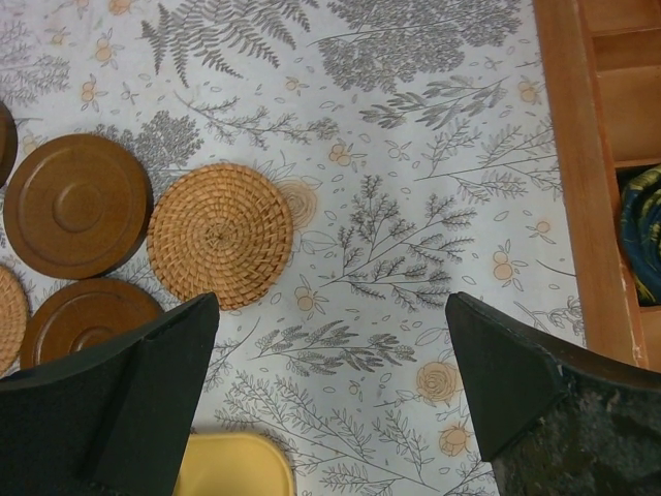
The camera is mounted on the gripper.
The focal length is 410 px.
Q1. To tow the tan woven coaster near (221, 229) toward the nearer side edge of the picture, do you pull it right?
A1. no

Q2. Sliding the dark brown coaster near (7, 128) straight sideways out of the frame, which way is the shorter trip, left or right?
A2. left

